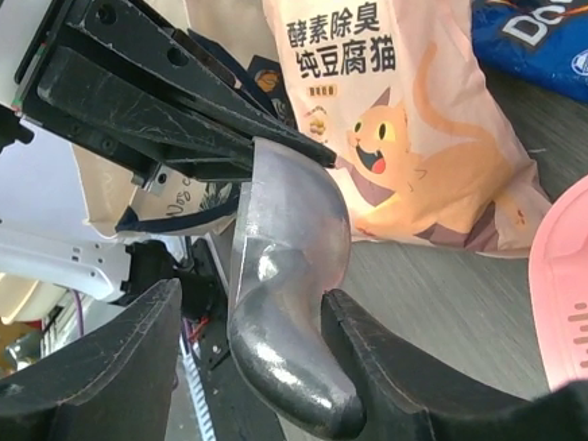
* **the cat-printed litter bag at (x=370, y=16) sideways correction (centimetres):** 9 right
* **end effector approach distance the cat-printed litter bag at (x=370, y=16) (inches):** 12
